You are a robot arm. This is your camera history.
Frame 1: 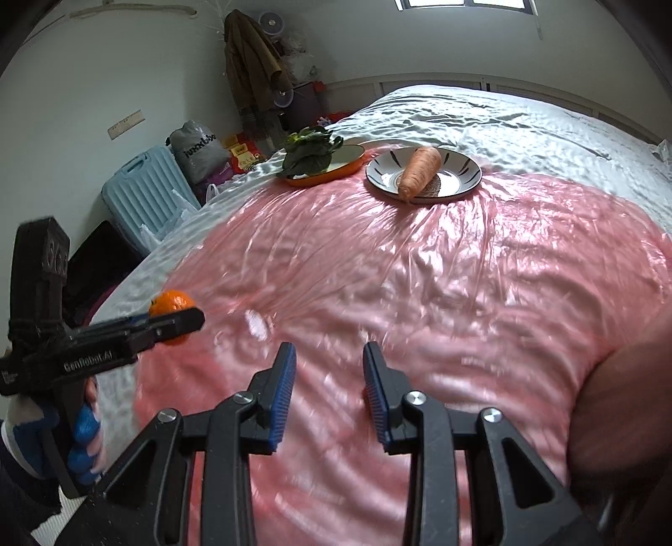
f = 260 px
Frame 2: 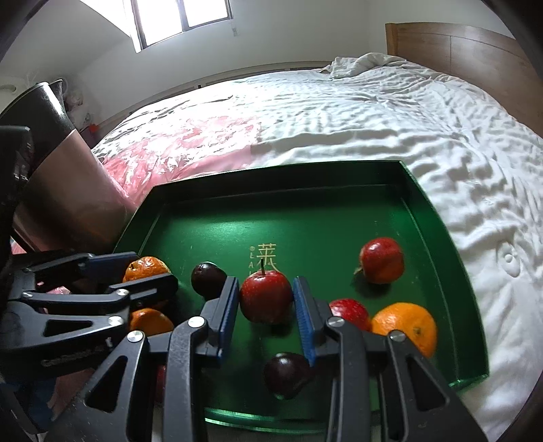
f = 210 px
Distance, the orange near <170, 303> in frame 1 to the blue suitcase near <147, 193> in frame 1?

Approximately 52.7 inches.

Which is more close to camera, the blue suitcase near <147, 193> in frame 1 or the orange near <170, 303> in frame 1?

The orange.

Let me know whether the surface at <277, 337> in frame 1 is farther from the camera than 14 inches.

No.

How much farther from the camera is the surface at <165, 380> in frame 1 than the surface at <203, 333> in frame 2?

6.0 inches.

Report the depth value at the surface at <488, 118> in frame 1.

Approximately 21.2 inches.

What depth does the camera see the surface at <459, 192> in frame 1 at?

Approximately 12.3 inches.

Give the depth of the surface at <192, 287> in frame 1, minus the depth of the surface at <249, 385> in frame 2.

8.7 inches.

